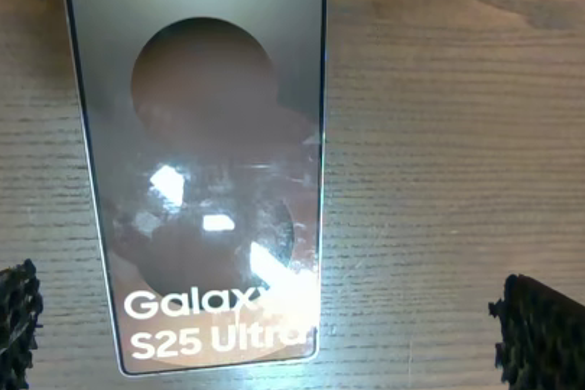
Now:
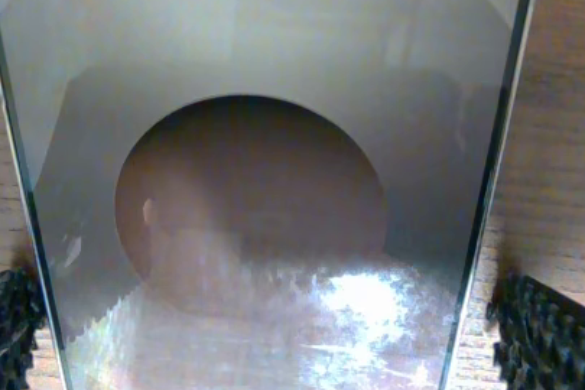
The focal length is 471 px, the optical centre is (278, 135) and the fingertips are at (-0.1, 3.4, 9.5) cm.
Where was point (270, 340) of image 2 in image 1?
[221, 165]
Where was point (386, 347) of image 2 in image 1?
[286, 163]
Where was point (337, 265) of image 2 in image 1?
[254, 112]
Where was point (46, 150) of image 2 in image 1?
[93, 56]
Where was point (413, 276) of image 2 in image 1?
[295, 116]
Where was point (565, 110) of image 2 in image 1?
[360, 25]
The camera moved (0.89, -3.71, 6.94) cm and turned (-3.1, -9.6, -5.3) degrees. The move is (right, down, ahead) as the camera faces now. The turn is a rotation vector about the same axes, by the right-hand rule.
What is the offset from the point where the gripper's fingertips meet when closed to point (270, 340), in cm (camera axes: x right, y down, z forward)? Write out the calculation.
Match in image 1: (221, 165)
Lens distortion: small
Without the rotation = (221, 165) rotated by (3.1, 9.6, 5.3) degrees = (299, 138)
Disparity in y = 138 - 340 = -202 px
Pixels from centre = 138 - 135 = 3 px
Depth = (focal length * move down - pixels from centre * move ahead) / disparity = (471 * (-3.71) - 3 * 6.94) / (-202) = (-1747.41 - 20.82) / (-202) = -1768.23 / (-202) = 8.8 cm
Right of the camera = (x - centre x) * depth / focal length = (270 - 278) * 8.8 / 471 = -0.1 cm
Down from the camera = (y - centre y) * depth / focal length = (340 - 135) * 8.8 / 471 = 3.8 cm
Offset = (right, down, depth) - fingertips = (-0.1, 3.8, 8.8) - (-0.1, 3.4, 9.5) = (0.0, 0.4, -0.7) cm
Would the fingertips close on that exact spot? yes
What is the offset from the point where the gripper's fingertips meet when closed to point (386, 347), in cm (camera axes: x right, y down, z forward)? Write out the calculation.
Match in image 1: (286, 163)
Lens distortion: small
Without the rotation = (286, 163) rotated by (3.1, 9.6, 5.3) degrees = (364, 142)
Disparity in y = 142 - 347 = -205 px
Pixels from centre = 142 - 135 = 7 px
Depth = (focal length * move down - pixels from centre * move ahead) / disparity = (471 * (-3.71) - 7 * 6.94) / (-205) = (-1747.41 - 48.58) / (-205) = -1795.99 / (-205) = 8.8 cm
Right of the camera = (x - centre x) * depth / focal length = (386 - 278) * 8.8 / 471 = 2.0 cm
Down from the camera = (y - centre y) * depth / focal length = (347 - 135) * 8.8 / 471 = 4.0 cm
Offset = (right, down, depth) - fingertips = (2.0, 4.0, 8.8) - (-0.1, 3.4, 9.5) = (2.1, 0.6, -0.7) cm
Would the fingertips close on that exact spot? maybe
